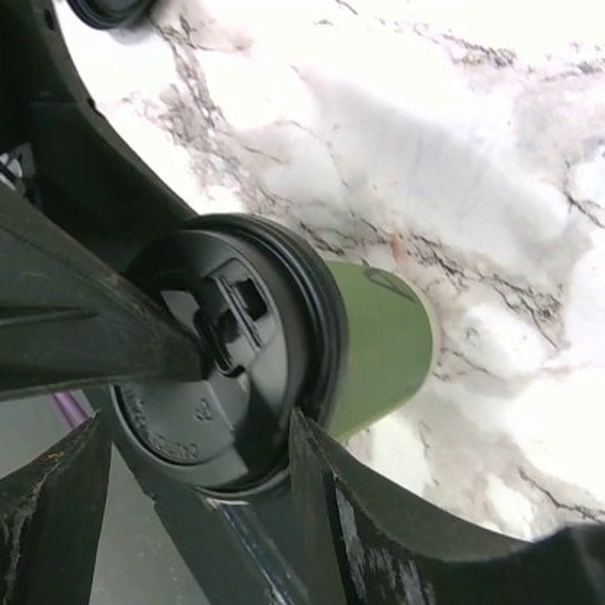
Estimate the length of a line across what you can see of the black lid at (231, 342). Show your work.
Physical span ≈ 8.3 cm
Edges: (211, 493), (248, 219)
Span in pixels = √((248 − 211)² + (493 − 219)²) = 276 px
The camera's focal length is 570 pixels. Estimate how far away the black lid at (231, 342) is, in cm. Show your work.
Depth = focal length × physical span / span in pixels = 570 × 8.3 / 276 = 17.1 cm
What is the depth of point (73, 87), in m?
0.21
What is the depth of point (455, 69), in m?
0.23
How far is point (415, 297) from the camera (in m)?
0.24
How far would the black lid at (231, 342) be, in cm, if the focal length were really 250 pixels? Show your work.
Depth = focal length × physical span / span in pixels = 250 × 8.3 / 276 = 7.5 cm
